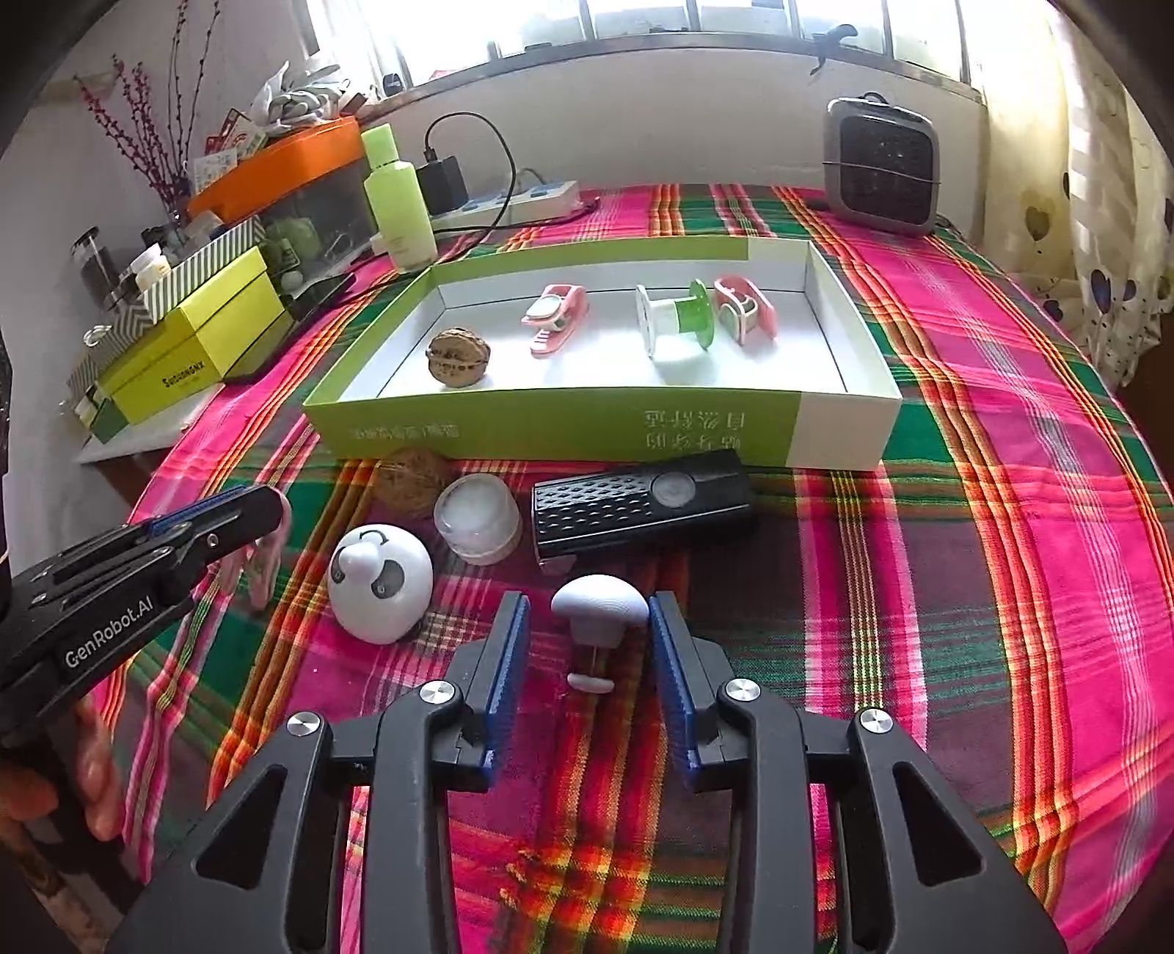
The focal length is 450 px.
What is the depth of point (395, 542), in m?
0.138
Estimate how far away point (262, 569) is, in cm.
15.1
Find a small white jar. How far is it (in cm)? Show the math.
Pixel: (478, 518)
Endpoints: (453, 481), (506, 556)
Apparent size = √((506 − 453)² + (556 − 481)²) = 92 px
Actual size ≈ 3.2 cm
Distance from the camera = focal length × actual size ÷ apparent size = 450 × 3.2 ÷ 92 = 15.7 cm
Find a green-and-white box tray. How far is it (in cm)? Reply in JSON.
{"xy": [558, 426], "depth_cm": 15.8}
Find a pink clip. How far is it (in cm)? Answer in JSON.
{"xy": [556, 314], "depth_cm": 21.5}
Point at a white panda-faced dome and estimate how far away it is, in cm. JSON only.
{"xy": [380, 584], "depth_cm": 13.1}
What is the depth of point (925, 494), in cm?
13.4
